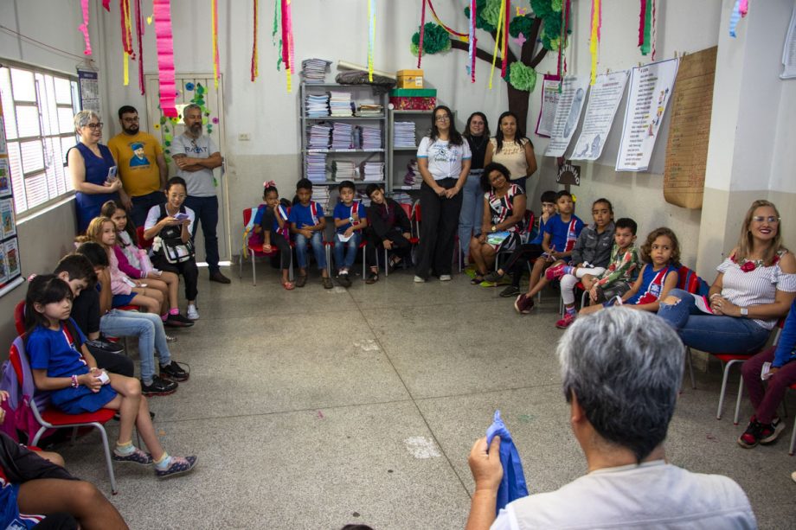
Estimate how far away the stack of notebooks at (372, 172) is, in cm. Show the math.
Endpoints: (361, 172), (383, 172)
Actual size ≈ 25.0 cm
Apparent size = 383 - 361 = 22 px
Focal length ≈ 660 px
Depth = focal length · actual size / apparent size = 660 · 25.0 / 22 = 750.0 cm
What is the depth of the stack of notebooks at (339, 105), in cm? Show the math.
Endpoints: (341, 91), (341, 116)
Actual size ≈ 27.1 cm
Apparent size = 116 - 91 = 25 px
Depth = focal length · actual size / apparent size = 660 · 27.1 / 25 = 715.4 cm
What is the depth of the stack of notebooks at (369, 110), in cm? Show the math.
Endpoints: (355, 109), (383, 111)
Actual size ≈ 31.1 cm
Apparent size = √((383 - 355)² + (111 - 109)²) = 28 px
Depth = focal length · actual size / apparent size = 660 · 31.1 / 28 = 733.1 cm
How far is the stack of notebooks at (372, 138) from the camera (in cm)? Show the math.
Endpoints: (371, 125), (371, 149)
Actual size ≈ 27.3 cm
Apparent size = 149 - 125 = 24 px
Depth = focal length · actual size / apparent size = 660 · 27.3 / 24 = 750.8 cm
